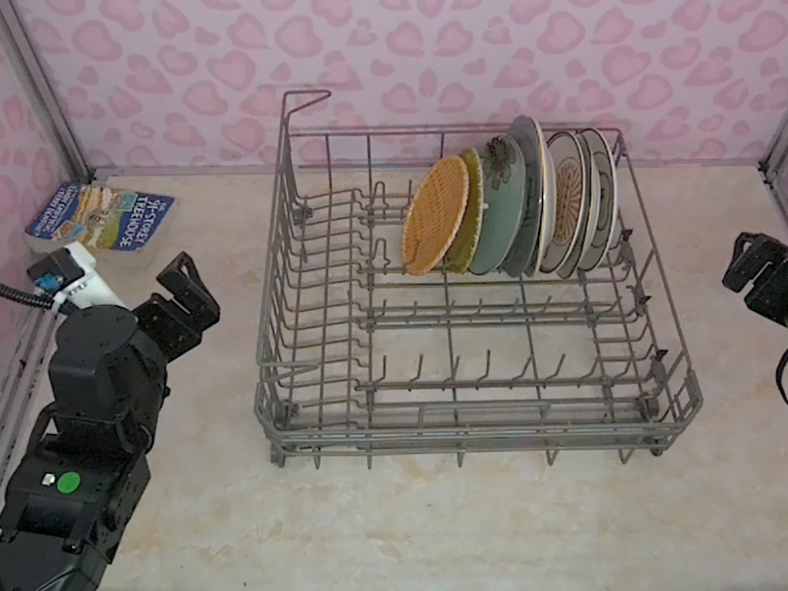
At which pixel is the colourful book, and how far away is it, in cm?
(100, 219), 113.1 cm
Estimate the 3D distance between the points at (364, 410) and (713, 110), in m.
0.747
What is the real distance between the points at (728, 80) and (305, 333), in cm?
76.2
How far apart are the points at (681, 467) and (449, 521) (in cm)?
30.6
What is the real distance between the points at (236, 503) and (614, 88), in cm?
82.2
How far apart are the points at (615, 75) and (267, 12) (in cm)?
54.0
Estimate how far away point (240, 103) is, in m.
1.165
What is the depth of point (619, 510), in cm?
86.7
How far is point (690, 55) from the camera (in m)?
1.106
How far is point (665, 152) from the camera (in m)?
1.259
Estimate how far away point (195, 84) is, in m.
1.136
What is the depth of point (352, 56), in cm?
110.2
